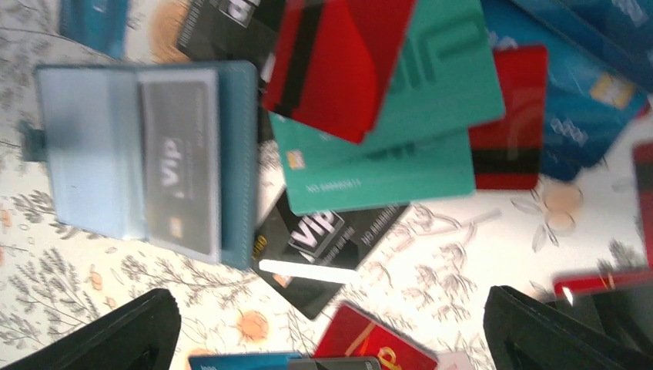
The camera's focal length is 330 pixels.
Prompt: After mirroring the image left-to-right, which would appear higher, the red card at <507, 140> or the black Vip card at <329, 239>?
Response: the red card

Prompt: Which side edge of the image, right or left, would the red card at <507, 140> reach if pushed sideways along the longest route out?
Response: left

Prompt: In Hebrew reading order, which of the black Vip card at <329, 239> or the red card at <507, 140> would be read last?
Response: the black Vip card

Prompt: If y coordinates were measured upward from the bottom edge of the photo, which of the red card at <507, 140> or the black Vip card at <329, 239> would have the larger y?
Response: the red card

